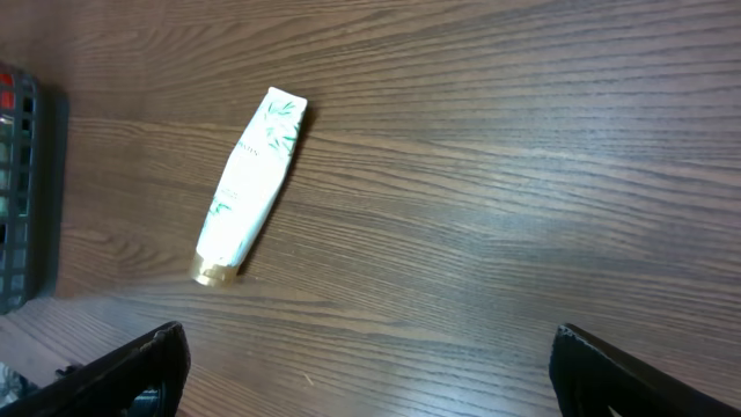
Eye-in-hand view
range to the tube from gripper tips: 12.2 in
